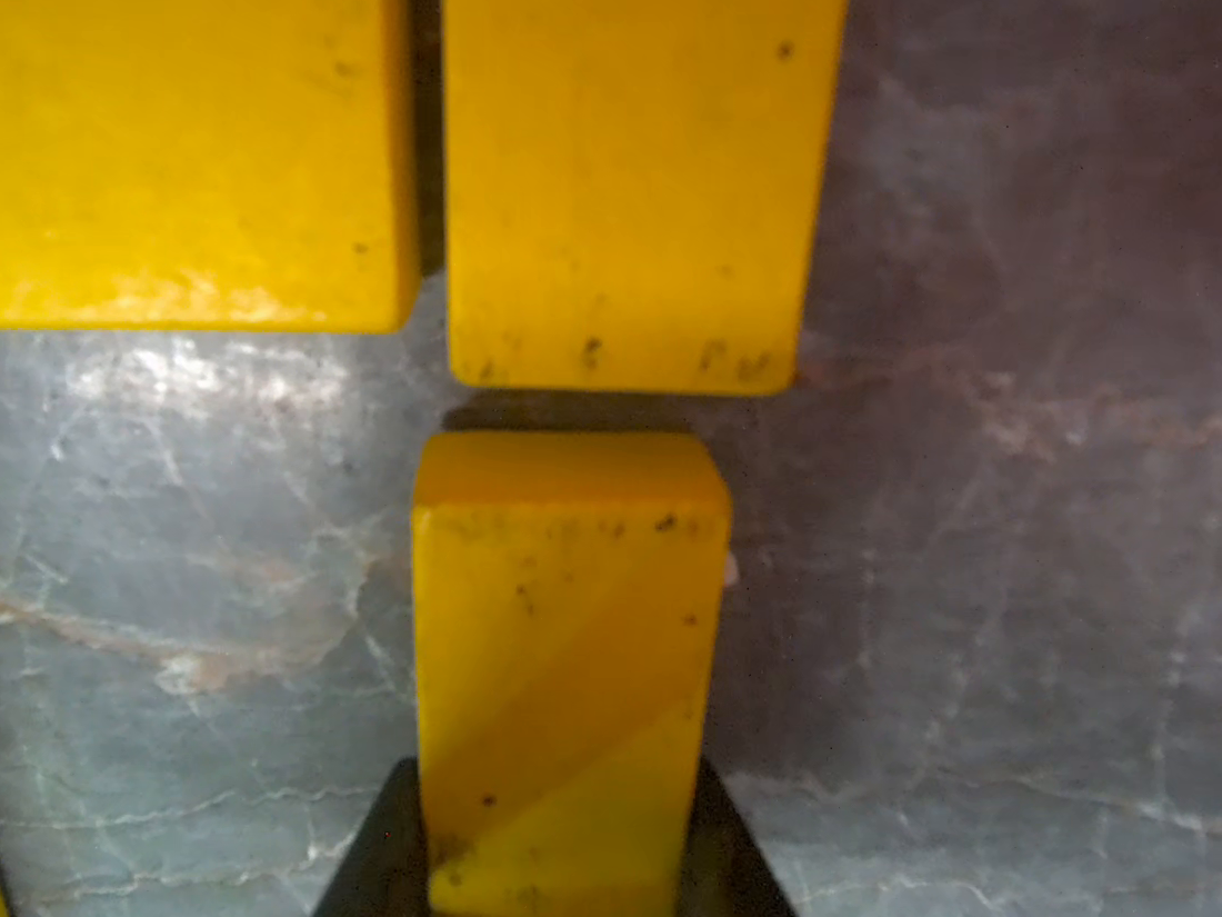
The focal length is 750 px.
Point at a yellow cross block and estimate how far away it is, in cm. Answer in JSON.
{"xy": [567, 528], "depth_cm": 7.2}
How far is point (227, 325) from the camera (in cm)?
6.4
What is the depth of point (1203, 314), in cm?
7.7
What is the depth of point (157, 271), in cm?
6.2
